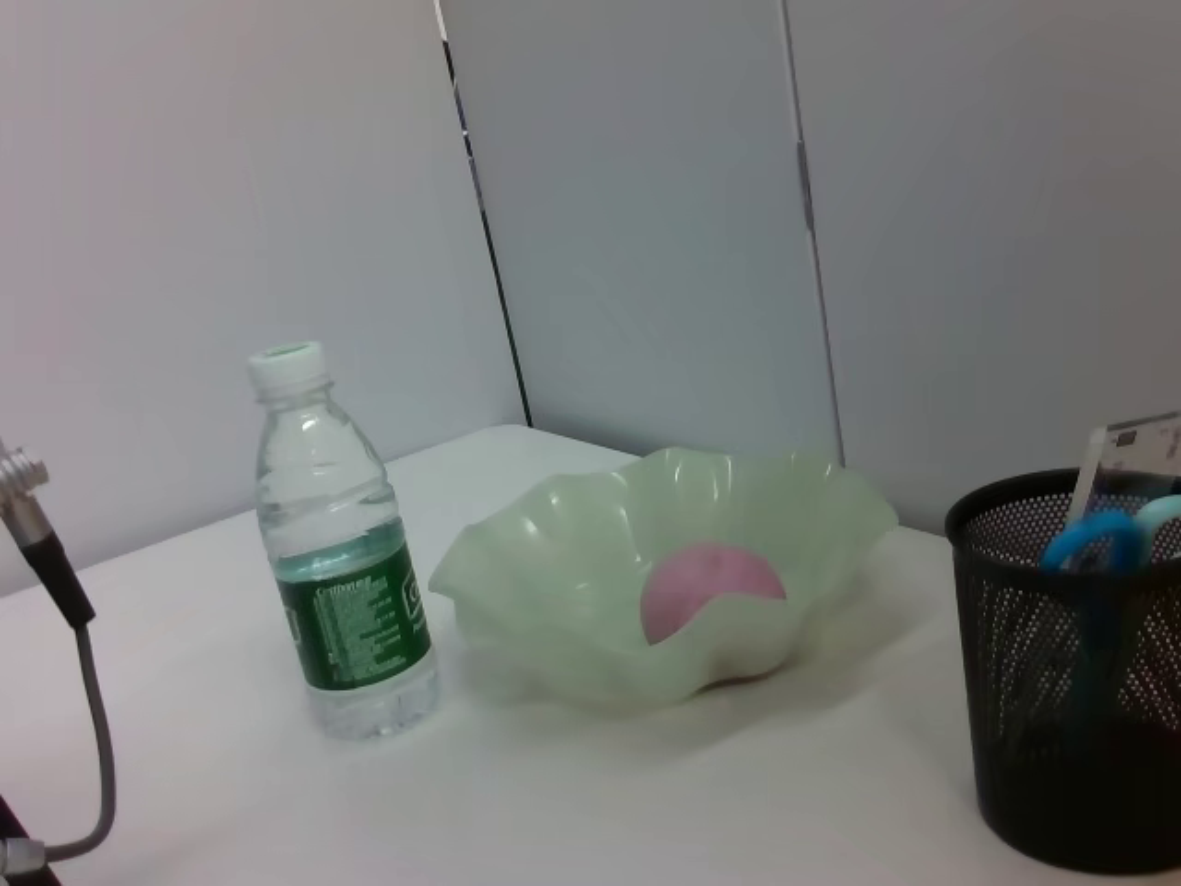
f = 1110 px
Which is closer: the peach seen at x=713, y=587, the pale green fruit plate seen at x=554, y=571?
the peach
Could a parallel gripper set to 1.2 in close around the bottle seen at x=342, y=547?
nope
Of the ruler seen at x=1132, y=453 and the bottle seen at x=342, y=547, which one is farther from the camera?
the bottle
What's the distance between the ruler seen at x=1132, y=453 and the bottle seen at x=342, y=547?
about 0.31 m
